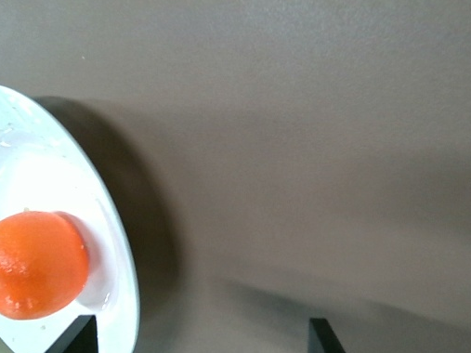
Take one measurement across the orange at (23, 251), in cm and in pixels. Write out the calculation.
Physical size ≈ 7.0 cm
Edge pixels: (6, 217), (53, 311)
Apparent size = √((53 - 6)² + (311 - 217)²) = 105 px
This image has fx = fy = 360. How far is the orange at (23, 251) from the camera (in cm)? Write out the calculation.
Distance = focal length × physical size / apparent size = 360 × 7.0 / 105 = 24.0 cm
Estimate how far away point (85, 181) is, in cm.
23.8
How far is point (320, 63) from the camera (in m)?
0.156
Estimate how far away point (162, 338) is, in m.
0.257
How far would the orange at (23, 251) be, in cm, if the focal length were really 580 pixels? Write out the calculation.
Distance = focal length × physical size / apparent size = 580 × 7.0 / 105 = 38.7 cm
